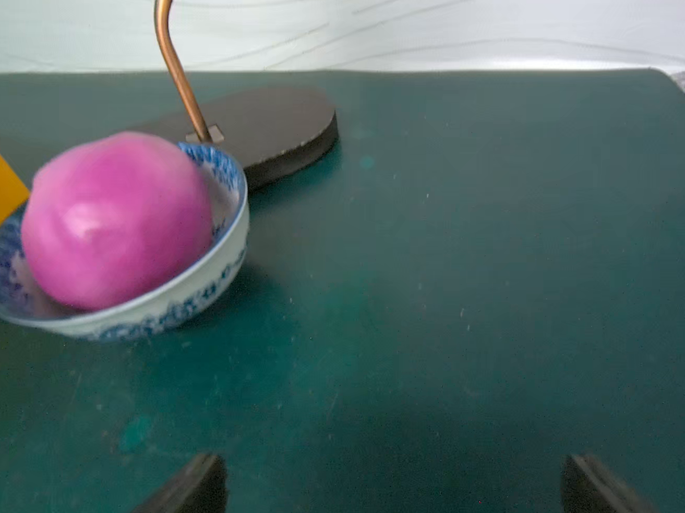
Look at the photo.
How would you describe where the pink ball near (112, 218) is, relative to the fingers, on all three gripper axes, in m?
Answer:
0.119 m left, 0.041 m up and 0.083 m forward
